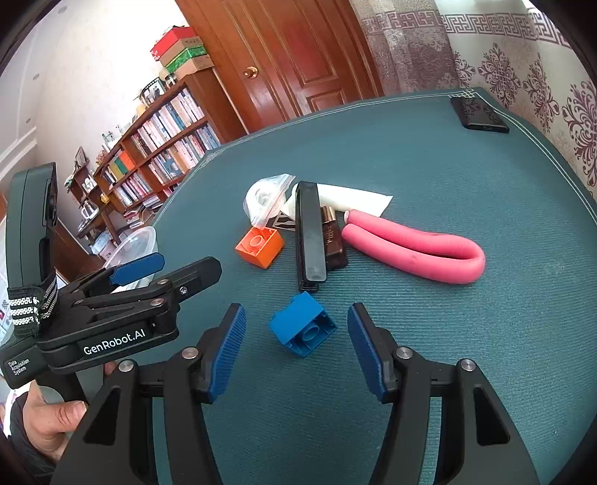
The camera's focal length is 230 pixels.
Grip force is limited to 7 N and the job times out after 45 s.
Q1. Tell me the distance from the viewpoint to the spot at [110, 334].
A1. Approximately 2.9 inches.

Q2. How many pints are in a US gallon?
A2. There are 8 US pints in a US gallon.

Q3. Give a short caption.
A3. Grippers above a cluttered teal tabletop

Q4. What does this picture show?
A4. Black grippers with blue pads are held over a teal-covered table with toy bricks, a bent pink tube and other small items, with a bookcase and a wooden door behind.

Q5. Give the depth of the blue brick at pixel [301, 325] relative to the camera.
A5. Approximately 4.9 inches.

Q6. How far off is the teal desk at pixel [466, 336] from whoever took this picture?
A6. Approximately 4.0 inches.

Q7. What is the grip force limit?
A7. 7 N

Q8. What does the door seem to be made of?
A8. It seems to be made of wood.

